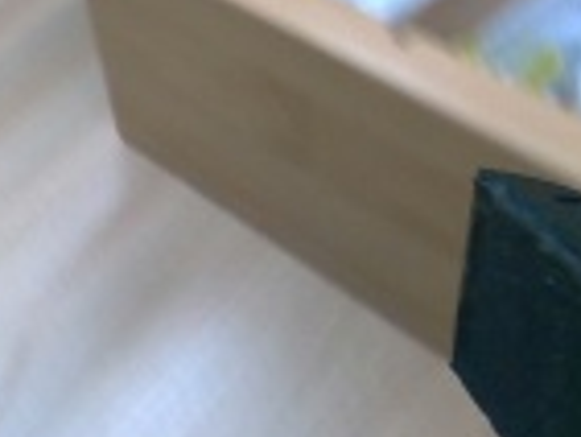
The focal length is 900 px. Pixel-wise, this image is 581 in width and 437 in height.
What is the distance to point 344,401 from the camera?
0.666ft

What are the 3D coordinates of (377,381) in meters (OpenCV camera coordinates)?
(0.019, 0.037, 0.206)

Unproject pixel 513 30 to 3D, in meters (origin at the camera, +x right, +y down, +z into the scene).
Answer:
(0.044, -0.038, 0.192)

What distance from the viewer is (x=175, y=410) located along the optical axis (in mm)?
201

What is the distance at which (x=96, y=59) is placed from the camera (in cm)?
27.0

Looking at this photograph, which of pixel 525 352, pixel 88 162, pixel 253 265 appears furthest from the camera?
pixel 88 162

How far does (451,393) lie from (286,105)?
74mm

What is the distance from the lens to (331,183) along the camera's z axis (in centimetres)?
19.3

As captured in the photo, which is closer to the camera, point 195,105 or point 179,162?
point 195,105

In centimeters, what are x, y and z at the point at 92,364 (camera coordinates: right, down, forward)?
(-4.7, 3.5, 20.8)

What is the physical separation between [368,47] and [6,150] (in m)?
0.128

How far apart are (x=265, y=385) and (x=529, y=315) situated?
11.6 centimetres

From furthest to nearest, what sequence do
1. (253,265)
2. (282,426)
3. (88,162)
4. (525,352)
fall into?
(88,162)
(253,265)
(282,426)
(525,352)

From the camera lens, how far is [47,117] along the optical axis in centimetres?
25.6

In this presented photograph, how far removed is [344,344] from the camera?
0.694 feet

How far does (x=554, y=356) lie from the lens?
9.2 centimetres

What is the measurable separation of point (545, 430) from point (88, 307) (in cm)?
14.5

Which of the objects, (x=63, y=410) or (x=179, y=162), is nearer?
(x=63, y=410)

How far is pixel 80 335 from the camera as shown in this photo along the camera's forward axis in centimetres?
21.3

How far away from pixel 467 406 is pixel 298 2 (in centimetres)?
9.5

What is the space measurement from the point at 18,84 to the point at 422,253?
5.60 inches

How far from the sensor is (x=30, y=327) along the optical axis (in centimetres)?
21.4

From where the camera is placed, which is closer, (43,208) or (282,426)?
(282,426)
